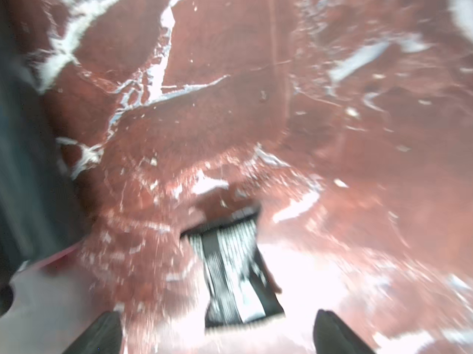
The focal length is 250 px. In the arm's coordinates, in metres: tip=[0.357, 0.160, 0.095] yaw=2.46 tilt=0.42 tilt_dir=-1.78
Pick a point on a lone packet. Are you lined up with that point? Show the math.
Lone packet: at (231, 274)
Going straight down, the gripper lands at: (235, 266)
Offset right in the picture ≈ -0.002 m
Offset up in the picture ≈ -0.005 m
Picture right, in the arm's axes = (cos(yaw), sin(yaw)) = (cos(2.46), sin(2.46)) = (-0.777, 0.630)
Picture up, in the arm's axes = (-sin(yaw), cos(yaw)) = (-0.630, -0.777)
Move = offset right * picture right + offset up * picture up = -0.002 * (-0.777, 0.630) + (-0.005) * (-0.630, -0.777) = (0.005, 0.003) m
Target = tip + move = (0.357, 0.160) + (0.005, 0.003) = (0.362, 0.163) m
Distance to move = sqrt(0.005^2 + 0.003^2) = 0.006 m
Lined up (within 0.02 m)? 0.006 < 0.02, so yes
